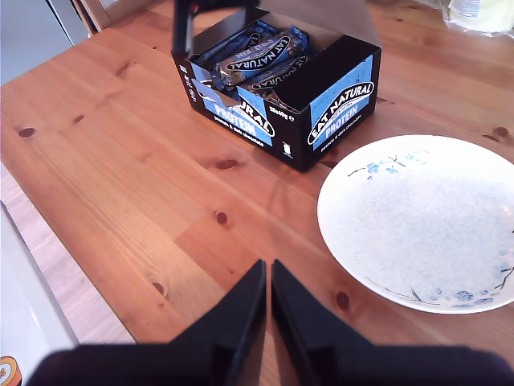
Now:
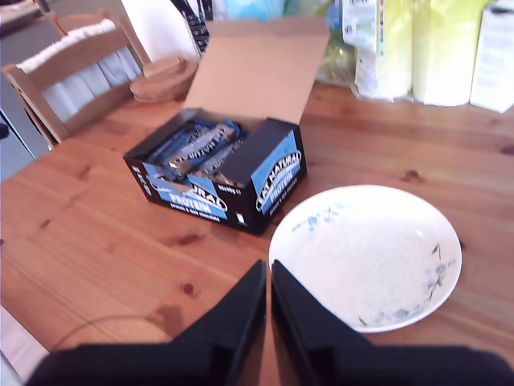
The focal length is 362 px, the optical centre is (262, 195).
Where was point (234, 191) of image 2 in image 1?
[286, 117]
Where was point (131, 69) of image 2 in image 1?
out of view
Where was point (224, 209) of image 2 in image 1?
[271, 134]
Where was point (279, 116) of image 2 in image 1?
[357, 35]
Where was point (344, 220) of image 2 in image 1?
[411, 174]
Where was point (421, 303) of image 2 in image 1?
[489, 289]
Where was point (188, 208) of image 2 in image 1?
[232, 125]
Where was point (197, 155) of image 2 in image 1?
[252, 65]
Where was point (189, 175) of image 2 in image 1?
[240, 88]
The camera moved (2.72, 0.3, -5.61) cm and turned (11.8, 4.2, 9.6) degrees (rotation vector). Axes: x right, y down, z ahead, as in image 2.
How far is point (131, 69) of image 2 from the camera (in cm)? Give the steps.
Same point in image 1: out of view, so can't triangulate
Estimated depth ≈ 103.9 cm
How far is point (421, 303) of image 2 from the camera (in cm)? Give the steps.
Same point in image 1: (489, 289)
Lens distortion: small
With the camera's turn undone = (489, 289) rotated by (-11.8, -4.2, -9.6) degrees = (486, 328)
Disparity in x = 486 − 421 = 65 px
Pixels from centre = 486 − 262 = 224 px
Depth = (focal length × move right − pixels from centre × move ahead) / disparity = (362 × 2.72 − 224 × (-5.61)) / 65 = (984.64 − (-1256.64)) / 65 = 2241.28 / 65 = 34.5 cm
